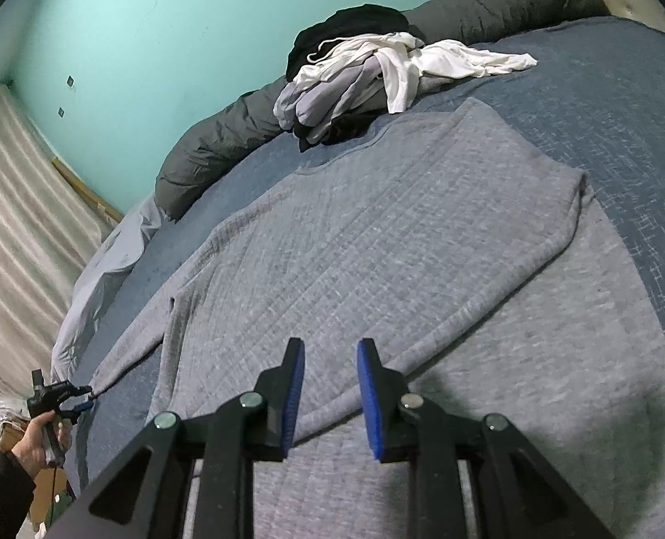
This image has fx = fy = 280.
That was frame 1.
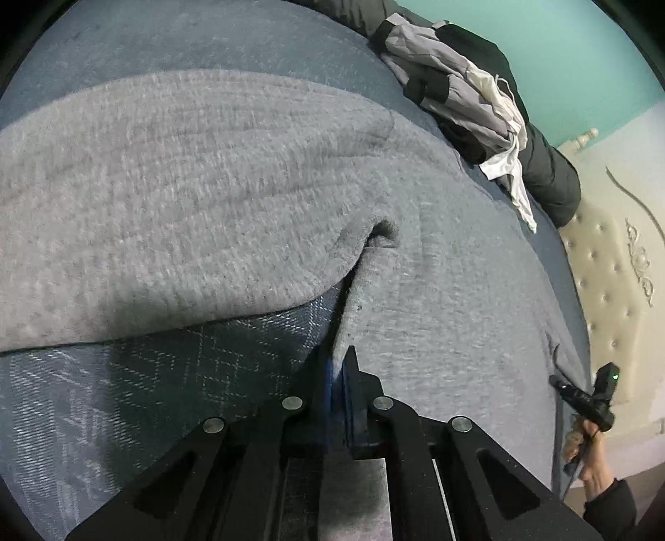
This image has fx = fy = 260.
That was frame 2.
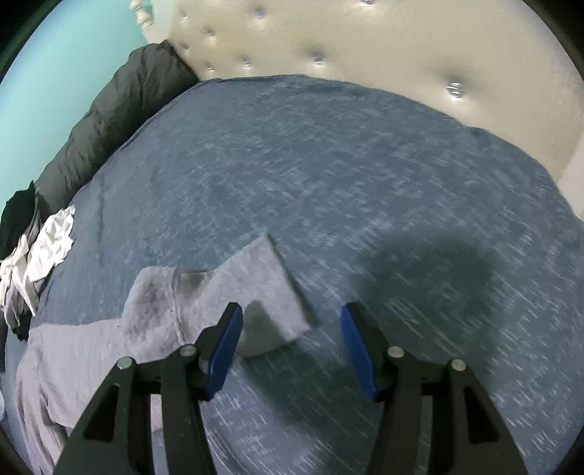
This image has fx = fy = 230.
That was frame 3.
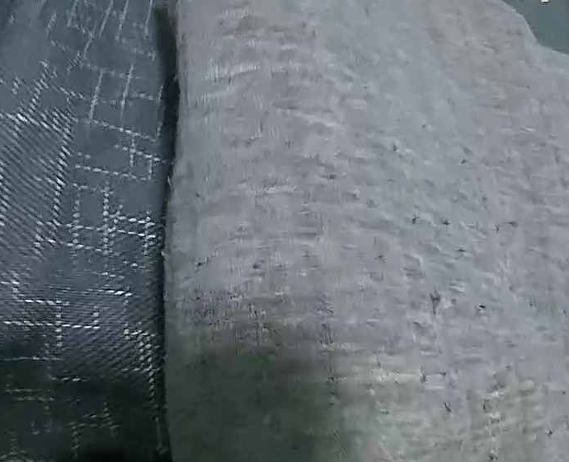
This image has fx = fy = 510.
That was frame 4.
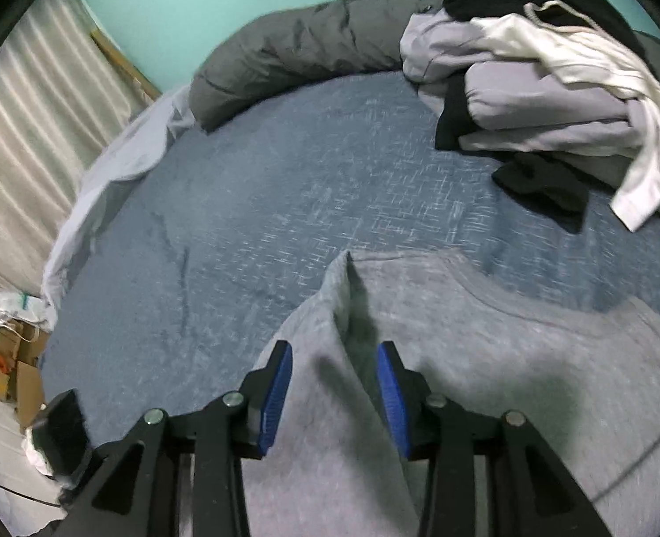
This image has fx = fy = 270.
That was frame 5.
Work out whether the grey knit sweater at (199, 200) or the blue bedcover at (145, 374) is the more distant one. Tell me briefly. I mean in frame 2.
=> Farther: the grey knit sweater
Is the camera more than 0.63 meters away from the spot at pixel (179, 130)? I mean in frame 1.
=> Yes.
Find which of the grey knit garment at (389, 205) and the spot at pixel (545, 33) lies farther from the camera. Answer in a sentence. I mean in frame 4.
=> The spot at pixel (545, 33) is more distant.
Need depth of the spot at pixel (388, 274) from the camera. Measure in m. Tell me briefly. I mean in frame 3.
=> 0.118 meters from the camera.
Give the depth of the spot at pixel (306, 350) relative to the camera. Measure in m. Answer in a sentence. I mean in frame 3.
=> That's 0.113 meters.
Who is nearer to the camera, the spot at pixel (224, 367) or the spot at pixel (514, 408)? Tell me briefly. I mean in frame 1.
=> The spot at pixel (514, 408), it seems.
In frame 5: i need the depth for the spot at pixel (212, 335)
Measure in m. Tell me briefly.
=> Approximately 0.260 meters.
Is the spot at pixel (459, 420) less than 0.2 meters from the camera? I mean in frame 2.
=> Yes.
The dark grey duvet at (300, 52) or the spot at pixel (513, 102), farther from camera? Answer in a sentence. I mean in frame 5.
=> The dark grey duvet at (300, 52) is deeper.
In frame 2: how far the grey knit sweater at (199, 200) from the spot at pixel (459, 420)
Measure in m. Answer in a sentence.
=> My estimate is 0.131 meters.
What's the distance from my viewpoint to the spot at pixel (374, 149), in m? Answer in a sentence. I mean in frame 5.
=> I'd say 0.303 meters.
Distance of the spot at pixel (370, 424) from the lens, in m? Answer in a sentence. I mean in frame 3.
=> It's 0.084 meters away.
